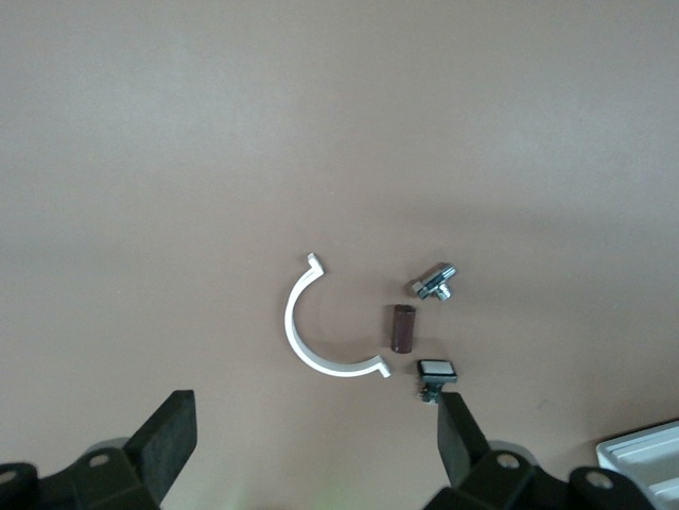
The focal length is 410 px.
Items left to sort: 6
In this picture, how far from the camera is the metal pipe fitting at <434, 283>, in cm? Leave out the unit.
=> 53.9
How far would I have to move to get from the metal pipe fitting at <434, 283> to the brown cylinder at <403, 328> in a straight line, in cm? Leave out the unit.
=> 7.3
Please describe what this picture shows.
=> Several small objects, including a curved white piece, a shiny metal fitting and a dark brown cylinder, lie on a plain beige surface in front of two black gripper fingers, with part of a pale tray at the right edge.
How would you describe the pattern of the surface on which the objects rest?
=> Plain, with no distinct pattern
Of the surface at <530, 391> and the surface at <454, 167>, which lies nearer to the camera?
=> surface at <454, 167>
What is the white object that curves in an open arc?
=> It is a curved white strip with a small bent tip at each end, shaped like an open ring.
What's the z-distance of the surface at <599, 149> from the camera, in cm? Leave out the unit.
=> 52.1
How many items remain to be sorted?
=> There are 6 items left to sort.
